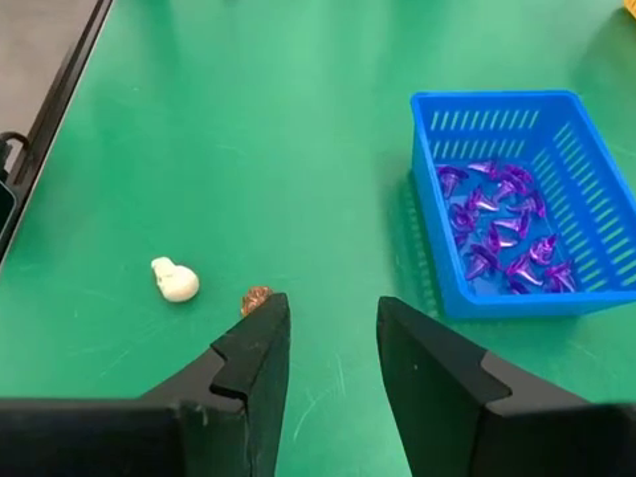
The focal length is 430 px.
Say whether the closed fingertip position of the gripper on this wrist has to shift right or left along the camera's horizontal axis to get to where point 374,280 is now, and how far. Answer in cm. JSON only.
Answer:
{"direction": "right", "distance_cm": 3.1}

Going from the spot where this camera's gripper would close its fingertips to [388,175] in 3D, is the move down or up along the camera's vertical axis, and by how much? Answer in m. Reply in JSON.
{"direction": "up", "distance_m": 0.066}

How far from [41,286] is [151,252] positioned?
0.070 meters

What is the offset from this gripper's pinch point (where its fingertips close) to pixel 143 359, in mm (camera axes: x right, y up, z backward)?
(-104, -50, -129)

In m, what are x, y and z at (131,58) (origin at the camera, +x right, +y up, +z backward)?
(-0.173, 0.167, -0.389)

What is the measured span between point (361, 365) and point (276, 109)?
0.729 ft

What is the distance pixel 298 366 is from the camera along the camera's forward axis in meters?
0.240

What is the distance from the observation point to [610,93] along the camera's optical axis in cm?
39.1

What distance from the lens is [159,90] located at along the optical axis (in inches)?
14.46

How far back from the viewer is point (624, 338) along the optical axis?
0.869ft

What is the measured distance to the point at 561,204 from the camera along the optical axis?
303 mm

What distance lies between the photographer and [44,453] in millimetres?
34

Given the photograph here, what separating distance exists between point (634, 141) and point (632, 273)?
168 mm

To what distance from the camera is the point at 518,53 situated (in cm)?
41.7

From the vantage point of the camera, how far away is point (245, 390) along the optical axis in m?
0.062

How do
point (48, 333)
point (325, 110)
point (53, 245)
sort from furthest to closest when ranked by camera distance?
point (325, 110) → point (53, 245) → point (48, 333)

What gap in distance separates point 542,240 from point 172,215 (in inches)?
9.92

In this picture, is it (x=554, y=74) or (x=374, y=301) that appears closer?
(x=374, y=301)

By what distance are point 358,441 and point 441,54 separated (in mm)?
350

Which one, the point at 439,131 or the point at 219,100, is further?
the point at 219,100

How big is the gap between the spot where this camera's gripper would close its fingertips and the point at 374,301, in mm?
163

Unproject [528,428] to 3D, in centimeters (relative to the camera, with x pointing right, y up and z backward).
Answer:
(2.4, -2.2, -5.0)

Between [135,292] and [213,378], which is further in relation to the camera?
[135,292]

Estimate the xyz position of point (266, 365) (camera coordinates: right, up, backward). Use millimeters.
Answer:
(-9, -23, -77)

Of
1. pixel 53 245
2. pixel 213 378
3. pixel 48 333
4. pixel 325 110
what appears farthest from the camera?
pixel 325 110

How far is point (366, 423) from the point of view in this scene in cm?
22.6

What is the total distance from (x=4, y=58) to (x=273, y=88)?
196.3 centimetres
